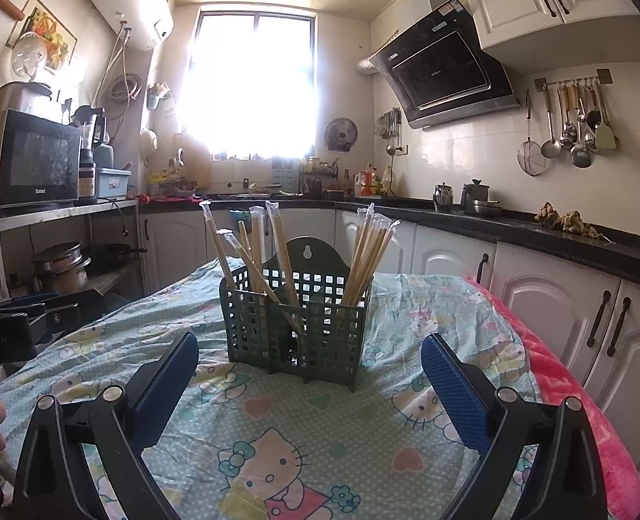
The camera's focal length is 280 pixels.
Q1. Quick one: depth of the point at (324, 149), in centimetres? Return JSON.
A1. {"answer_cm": 217.5}

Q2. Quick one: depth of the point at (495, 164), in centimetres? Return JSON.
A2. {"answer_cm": 112.8}

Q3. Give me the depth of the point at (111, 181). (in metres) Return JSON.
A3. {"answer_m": 1.060}

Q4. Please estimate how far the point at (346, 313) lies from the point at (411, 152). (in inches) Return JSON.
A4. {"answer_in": 72.5}

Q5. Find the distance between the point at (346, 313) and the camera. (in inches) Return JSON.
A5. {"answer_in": 11.1}

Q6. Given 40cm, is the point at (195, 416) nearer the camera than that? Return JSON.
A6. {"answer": true}

